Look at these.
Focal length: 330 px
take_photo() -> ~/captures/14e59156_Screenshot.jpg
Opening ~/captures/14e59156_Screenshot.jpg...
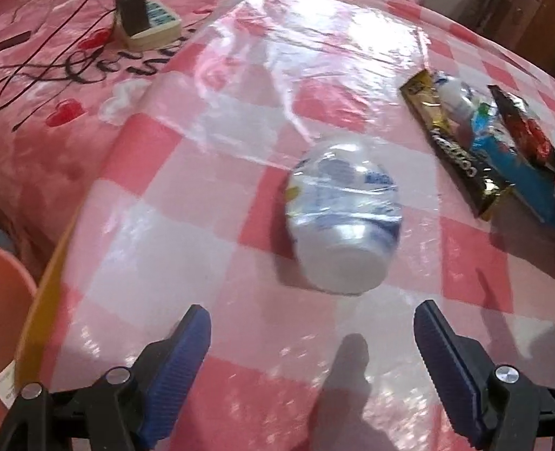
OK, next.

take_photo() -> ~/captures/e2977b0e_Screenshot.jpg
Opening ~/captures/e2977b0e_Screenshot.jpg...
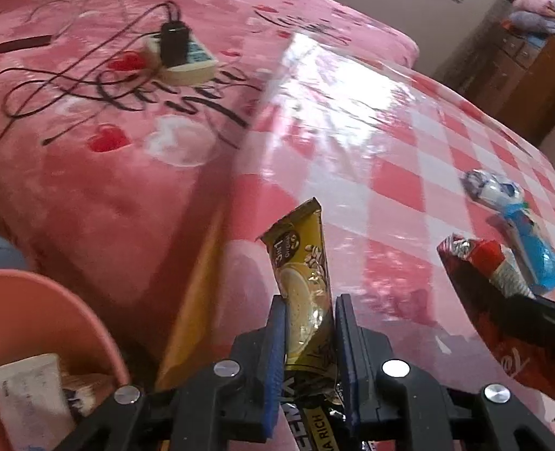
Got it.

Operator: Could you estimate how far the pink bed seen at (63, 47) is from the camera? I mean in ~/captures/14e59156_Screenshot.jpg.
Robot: 17.6 in
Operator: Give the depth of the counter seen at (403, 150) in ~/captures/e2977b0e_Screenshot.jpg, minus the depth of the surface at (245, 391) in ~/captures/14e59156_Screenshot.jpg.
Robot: 8.1 in
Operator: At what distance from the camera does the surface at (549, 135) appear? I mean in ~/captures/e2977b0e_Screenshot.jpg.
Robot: 48.0 in
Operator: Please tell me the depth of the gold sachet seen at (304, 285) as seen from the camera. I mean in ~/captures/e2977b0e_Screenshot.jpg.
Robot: 4.6 in
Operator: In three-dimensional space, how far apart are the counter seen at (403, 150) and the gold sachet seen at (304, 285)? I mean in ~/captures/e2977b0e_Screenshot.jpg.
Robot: 10.5 in
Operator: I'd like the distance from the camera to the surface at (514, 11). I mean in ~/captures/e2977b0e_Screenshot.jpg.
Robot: 51.6 in
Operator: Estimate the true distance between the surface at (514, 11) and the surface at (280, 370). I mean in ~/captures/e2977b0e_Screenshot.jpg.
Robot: 90.6 in
